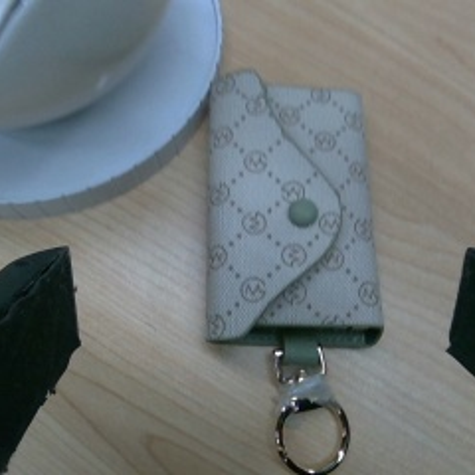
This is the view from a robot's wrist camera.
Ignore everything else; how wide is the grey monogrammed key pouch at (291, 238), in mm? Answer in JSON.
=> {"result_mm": 60}
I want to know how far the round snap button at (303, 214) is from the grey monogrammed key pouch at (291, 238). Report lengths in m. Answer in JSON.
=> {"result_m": 0.009}
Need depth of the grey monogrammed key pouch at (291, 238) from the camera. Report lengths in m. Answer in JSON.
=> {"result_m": 0.151}
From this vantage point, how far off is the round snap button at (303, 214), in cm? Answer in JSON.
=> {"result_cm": 15.2}
